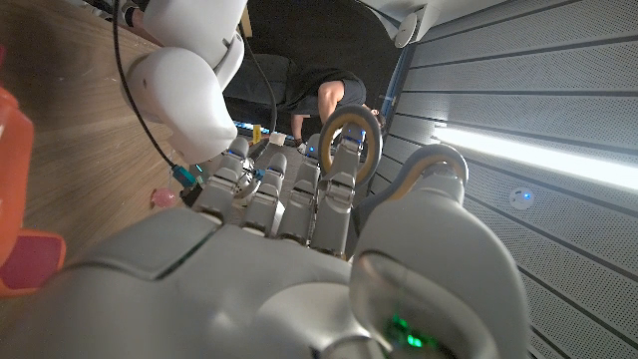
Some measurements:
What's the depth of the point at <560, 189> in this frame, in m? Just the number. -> 1.020
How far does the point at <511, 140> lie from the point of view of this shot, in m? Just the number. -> 1.231
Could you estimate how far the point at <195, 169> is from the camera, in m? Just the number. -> 0.282
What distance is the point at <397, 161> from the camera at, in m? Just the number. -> 2.107
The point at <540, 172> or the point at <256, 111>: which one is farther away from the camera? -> point at <256, 111>
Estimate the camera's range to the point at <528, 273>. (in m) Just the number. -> 1.093
